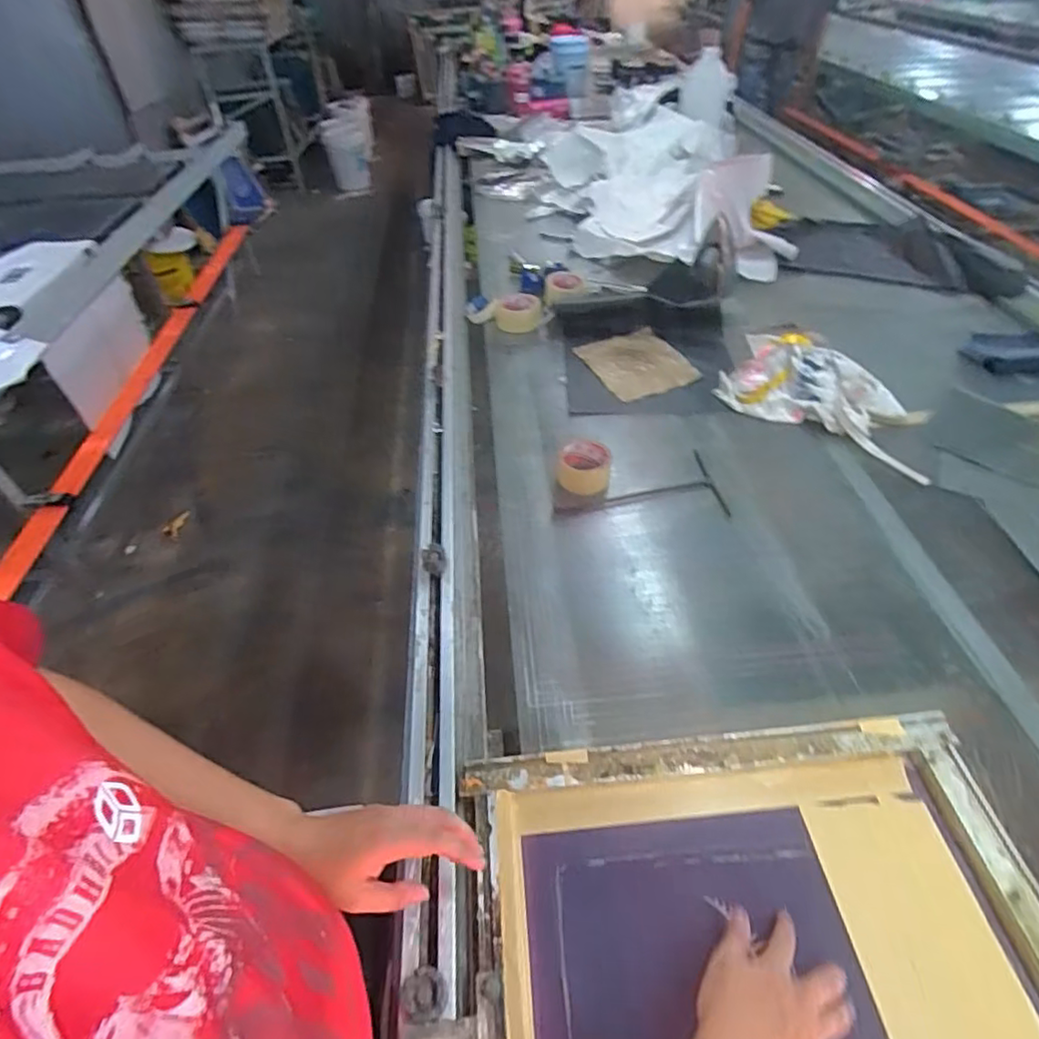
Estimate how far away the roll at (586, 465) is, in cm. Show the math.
Edges: (583, 440), (583, 498)
Real size across the line of sight: about 9.9 cm
Size in pixels = 498 - 440 = 58 px
Focal length: about 580 px
Depth = focal length * real size / size in pixels = 580 * 9.9 / 58 = 99.0 cm
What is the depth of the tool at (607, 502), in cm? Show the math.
Edges: (553, 492), (722, 494)
Real size across the line of sight: about 28.3 cm
Size in pixels = sqrt((722 - 553)^2 + (494 - 492)^2) = 169 px
Depth = focal length * real size / size in pixels = 580 * 28.3 / 169 = 97.1 cm
